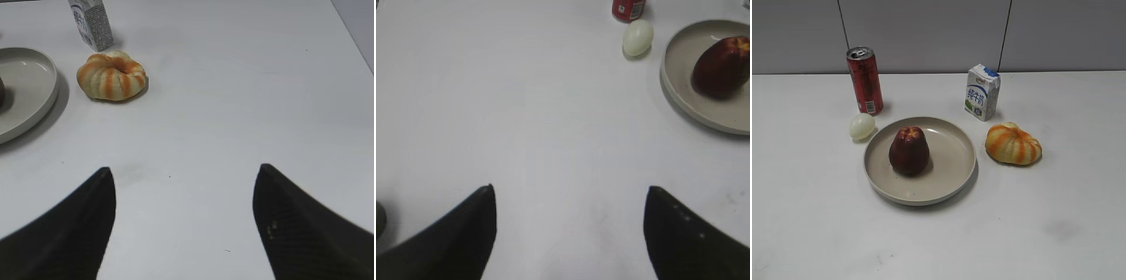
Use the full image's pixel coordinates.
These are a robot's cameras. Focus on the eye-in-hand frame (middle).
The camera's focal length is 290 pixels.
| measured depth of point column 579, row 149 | 40 centimetres |
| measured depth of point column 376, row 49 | 49 centimetres |
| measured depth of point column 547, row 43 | 49 centimetres |
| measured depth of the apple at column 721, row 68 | 38 centimetres |
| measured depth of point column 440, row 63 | 48 centimetres |
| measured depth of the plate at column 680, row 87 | 43 centimetres |
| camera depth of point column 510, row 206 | 36 centimetres |
